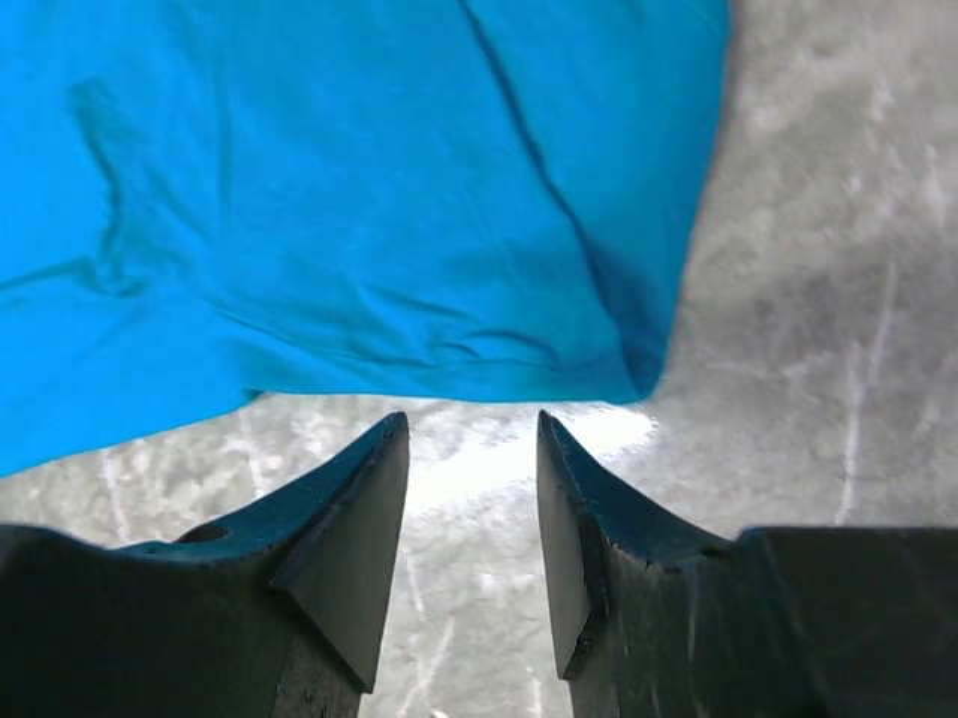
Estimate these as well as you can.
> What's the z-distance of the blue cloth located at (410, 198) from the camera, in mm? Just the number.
198
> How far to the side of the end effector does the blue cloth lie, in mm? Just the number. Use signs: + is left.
+22
